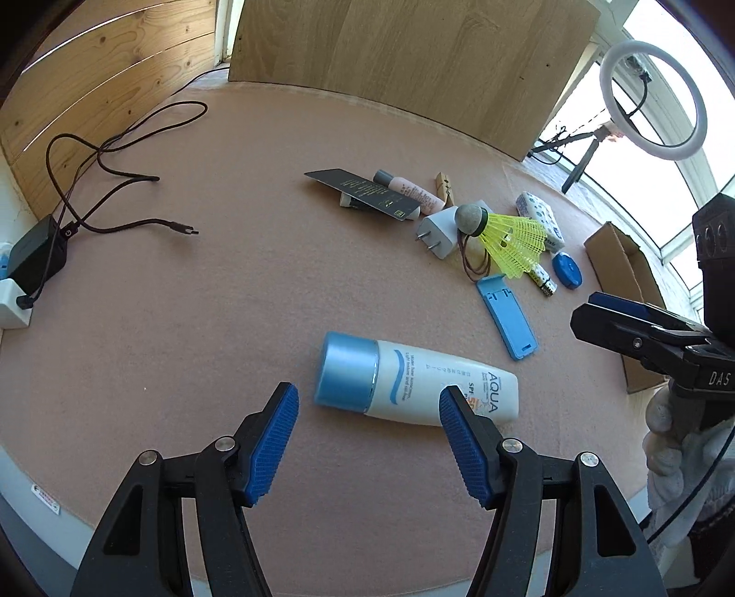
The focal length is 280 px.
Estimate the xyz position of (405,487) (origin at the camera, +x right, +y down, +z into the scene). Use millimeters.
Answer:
(23, 108, 151)

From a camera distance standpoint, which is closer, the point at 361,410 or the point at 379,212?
the point at 361,410

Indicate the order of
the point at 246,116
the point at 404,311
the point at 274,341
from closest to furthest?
the point at 274,341 < the point at 404,311 < the point at 246,116

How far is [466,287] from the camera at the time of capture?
0.23m

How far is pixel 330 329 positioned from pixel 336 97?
1.260ft

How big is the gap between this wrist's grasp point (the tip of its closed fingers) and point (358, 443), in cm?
5.0

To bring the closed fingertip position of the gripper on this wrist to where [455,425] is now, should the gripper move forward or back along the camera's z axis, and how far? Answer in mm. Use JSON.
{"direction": "back", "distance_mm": 35}

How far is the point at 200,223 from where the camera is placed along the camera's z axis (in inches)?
7.41

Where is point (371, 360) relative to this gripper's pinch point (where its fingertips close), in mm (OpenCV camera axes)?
(2, -9, 21)

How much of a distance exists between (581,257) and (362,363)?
1.292 ft

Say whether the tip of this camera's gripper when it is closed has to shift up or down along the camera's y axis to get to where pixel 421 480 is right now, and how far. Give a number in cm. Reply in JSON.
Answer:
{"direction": "down", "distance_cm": 7.1}

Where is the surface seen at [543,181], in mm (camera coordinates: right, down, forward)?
(335, -253, 424)

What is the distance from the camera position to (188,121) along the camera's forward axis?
231mm

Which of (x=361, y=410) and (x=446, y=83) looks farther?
(x=446, y=83)

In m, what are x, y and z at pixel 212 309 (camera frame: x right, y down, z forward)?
(-0.102, -0.003, 0.165)

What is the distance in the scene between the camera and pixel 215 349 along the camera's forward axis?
6.12 inches

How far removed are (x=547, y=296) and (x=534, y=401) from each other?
125 mm

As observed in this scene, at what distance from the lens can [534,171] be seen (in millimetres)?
433

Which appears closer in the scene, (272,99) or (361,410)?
(361,410)

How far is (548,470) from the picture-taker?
61mm

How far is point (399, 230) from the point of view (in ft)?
0.79

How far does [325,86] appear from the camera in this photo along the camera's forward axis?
0.34 metres

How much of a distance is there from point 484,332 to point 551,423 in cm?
10.7

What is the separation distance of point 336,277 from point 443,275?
91 mm

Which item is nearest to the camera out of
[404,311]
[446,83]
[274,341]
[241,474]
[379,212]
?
[241,474]

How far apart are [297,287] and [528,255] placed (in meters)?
0.19

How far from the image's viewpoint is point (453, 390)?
107mm
